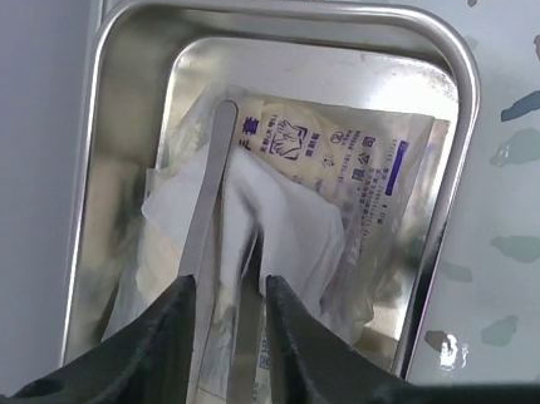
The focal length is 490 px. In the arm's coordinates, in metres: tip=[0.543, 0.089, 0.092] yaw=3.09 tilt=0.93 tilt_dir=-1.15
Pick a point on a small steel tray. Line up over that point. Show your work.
Small steel tray: at (119, 35)
Spot straight below the gripper: (270, 269)
Gap right in the image ≈ -0.079 m
Gap up in the image ≈ 0.092 m
Image right, in the arm's axes = (cos(yaw), sin(yaw)) = (cos(3.09), sin(3.09)) = (-0.999, 0.052)
Image up, in the arm's axes = (-sin(yaw), cos(yaw)) = (-0.052, -0.999)
Move = gap right · image right + gap up · image up = -0.079 · (-0.999, 0.052) + 0.092 · (-0.052, -0.999) = (0.074, -0.096) m
Target = tip + move = (0.543, 0.089) + (0.074, -0.096) = (0.617, -0.007) m
Distance to move = √(0.074² + (-0.096)²) = 0.121 m
Already lined up (within 0.02 m)? 0.121 ≥ 0.02, so no
